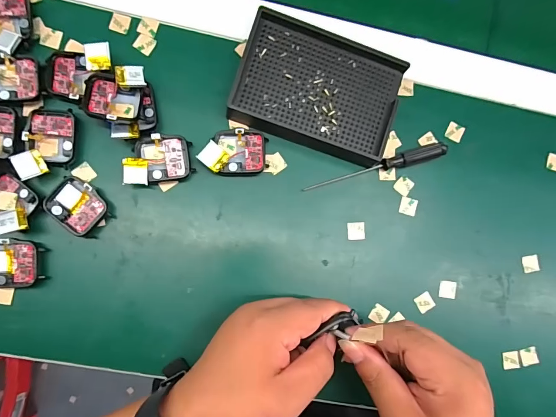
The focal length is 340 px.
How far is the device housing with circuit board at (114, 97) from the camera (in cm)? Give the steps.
Edge pixels: (82, 97), (141, 97)
Physical size parallel to the image plane: about 4.8 cm
Apparent size = 141 - 82 = 59 px
Depth = focal length * physical size / apparent size = 340 * 4.8 / 59 = 27.7 cm
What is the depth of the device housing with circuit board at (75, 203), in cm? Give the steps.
Edge pixels: (57, 187), (98, 225)
Physical size parallel to the image plane: about 4.6 cm
Apparent size = sqrt((98 - 57)^2 + (225 - 187)^2) = 56 px
Depth = focal length * physical size / apparent size = 340 * 4.6 / 56 = 27.9 cm
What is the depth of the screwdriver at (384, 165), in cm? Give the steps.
Edge pixels: (302, 189), (447, 148)
Physical size parallel to the image plane: about 13.3 cm
Apparent size = sqrt((447 - 302)^2 + (189 - 148)^2) = 151 px
Depth = focal length * physical size / apparent size = 340 * 13.3 / 151 = 29.9 cm
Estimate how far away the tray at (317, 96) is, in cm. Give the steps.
Edge pixels: (240, 61), (394, 114)
Physical size parallel to the image plane: about 14.1 cm
Apparent size = sqrt((394 - 240)^2 + (114 - 61)^2) = 163 px
Depth = focal length * physical size / apparent size = 340 * 14.1 / 163 = 29.4 cm
